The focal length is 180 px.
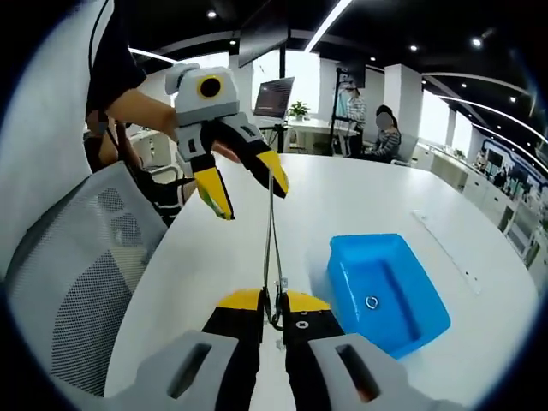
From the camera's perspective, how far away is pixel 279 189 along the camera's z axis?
159 millimetres

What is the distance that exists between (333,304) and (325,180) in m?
0.394

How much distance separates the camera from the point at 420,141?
337.9cm

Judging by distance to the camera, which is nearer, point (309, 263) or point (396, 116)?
point (309, 263)

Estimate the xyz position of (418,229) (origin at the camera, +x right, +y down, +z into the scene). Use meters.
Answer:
(0.334, 0.046, 0.322)

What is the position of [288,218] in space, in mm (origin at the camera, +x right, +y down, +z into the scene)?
(26, 19, 349)

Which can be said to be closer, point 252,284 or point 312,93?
point 252,284

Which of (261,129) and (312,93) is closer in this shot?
(261,129)

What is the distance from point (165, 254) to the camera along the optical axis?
24.9 cm

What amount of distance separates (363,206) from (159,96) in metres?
4.573

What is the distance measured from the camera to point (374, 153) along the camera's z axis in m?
1.808

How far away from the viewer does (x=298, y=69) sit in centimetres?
334.3

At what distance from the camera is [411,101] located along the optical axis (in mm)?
2688

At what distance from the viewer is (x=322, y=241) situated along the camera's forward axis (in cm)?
29.4

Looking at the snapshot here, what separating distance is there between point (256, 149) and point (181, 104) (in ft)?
0.327

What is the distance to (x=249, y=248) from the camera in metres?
0.277

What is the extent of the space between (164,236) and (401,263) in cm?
39.5
